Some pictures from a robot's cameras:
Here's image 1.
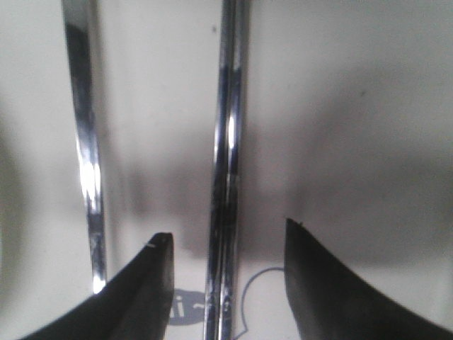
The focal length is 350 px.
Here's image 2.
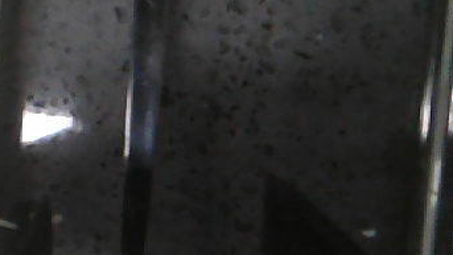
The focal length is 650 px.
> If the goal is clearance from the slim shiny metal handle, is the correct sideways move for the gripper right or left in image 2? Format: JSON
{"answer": "left"}
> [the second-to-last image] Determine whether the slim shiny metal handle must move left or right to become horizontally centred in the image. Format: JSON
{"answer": "right"}
